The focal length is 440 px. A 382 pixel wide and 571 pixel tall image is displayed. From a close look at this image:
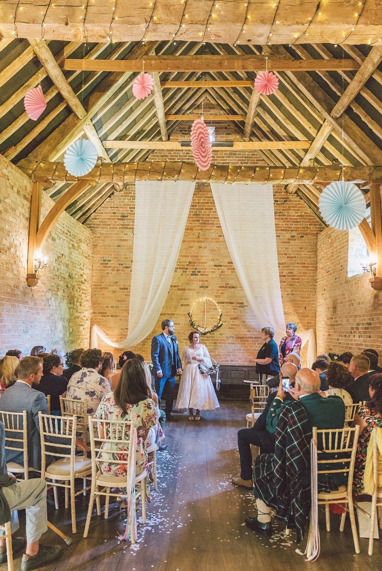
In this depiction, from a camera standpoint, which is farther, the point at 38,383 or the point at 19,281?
the point at 19,281

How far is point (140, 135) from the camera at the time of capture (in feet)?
27.3

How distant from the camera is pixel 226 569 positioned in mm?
2660

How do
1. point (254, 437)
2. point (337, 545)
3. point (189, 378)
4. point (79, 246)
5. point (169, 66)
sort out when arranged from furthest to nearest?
point (79, 246) → point (189, 378) → point (169, 66) → point (254, 437) → point (337, 545)

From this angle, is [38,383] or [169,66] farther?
[169,66]

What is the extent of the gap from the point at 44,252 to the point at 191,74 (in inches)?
159

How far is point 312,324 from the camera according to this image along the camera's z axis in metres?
9.26

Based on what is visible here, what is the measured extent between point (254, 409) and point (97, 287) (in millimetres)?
5144

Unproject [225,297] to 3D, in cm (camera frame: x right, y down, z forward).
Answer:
(74, 26, 940)

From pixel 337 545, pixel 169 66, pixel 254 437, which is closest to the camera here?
pixel 337 545

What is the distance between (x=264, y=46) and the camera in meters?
5.97

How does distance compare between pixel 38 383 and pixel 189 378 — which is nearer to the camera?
pixel 38 383

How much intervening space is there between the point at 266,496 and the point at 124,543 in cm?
101

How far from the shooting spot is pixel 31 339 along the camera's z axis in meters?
6.21

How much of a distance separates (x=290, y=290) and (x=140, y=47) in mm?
5553

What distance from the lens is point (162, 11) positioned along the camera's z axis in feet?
10.1

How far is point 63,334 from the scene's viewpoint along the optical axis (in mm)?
7717

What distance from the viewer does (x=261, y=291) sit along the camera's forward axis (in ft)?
23.8

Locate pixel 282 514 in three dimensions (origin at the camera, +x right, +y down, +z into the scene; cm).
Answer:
(59, 149, 286)

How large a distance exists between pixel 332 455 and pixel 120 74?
5314mm

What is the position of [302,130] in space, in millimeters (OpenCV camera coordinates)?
(1748, -2434, 6912)

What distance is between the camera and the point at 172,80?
7583 millimetres

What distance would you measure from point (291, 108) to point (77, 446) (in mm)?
5599
